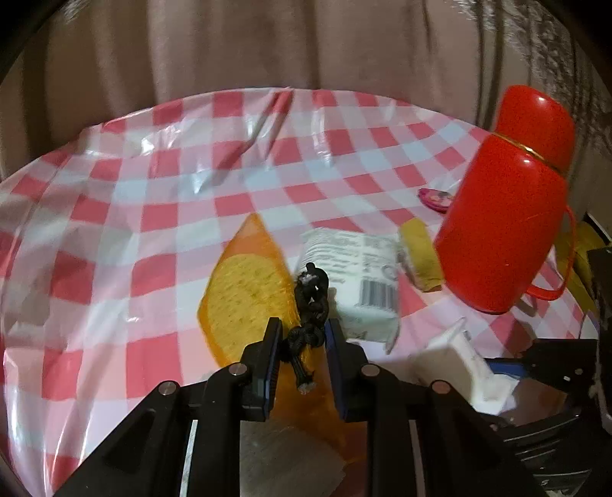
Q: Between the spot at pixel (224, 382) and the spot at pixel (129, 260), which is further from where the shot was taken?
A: The spot at pixel (129, 260).
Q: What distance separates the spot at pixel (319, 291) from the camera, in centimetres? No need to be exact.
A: Approx. 13 centimetres.
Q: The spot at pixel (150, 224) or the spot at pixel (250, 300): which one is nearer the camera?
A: The spot at pixel (250, 300).
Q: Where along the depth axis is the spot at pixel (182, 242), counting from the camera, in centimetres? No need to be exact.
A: Approx. 26 centimetres.
